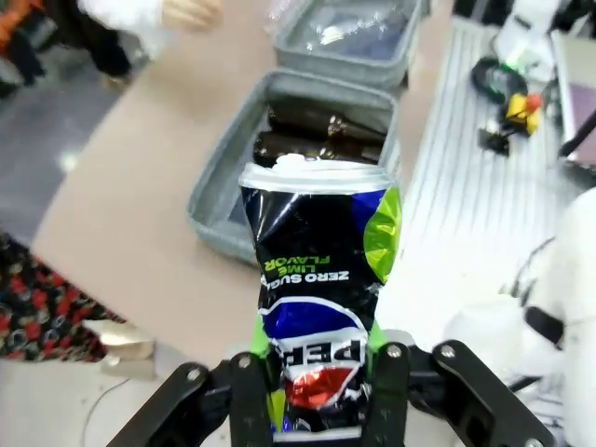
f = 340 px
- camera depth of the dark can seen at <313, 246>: 9.9 cm
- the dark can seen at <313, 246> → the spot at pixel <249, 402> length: 4.9 cm
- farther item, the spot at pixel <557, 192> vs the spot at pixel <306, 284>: the spot at pixel <557, 192>
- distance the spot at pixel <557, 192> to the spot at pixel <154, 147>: 85.7 cm
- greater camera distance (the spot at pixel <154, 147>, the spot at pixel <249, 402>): the spot at pixel <154, 147>
